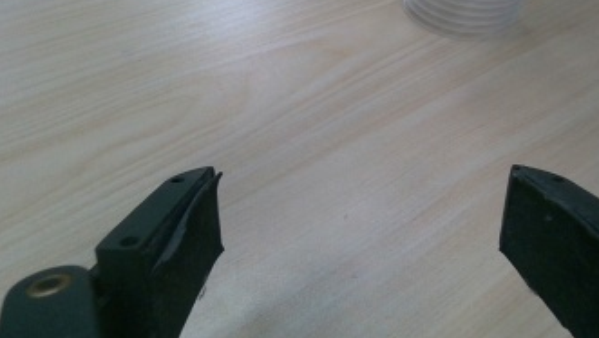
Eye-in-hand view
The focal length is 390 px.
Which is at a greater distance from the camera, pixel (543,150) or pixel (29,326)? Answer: pixel (543,150)
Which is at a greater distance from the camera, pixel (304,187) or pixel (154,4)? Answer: pixel (154,4)
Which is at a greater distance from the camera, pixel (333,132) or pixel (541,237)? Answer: pixel (333,132)
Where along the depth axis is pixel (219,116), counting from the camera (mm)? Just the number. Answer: 189
